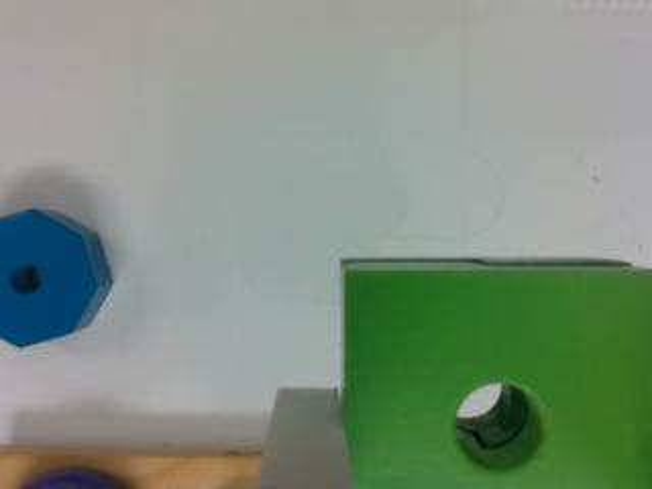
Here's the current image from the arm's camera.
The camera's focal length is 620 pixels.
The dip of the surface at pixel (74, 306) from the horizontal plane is 7 deg.
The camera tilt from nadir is 2 deg.
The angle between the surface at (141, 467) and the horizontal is 1 deg.
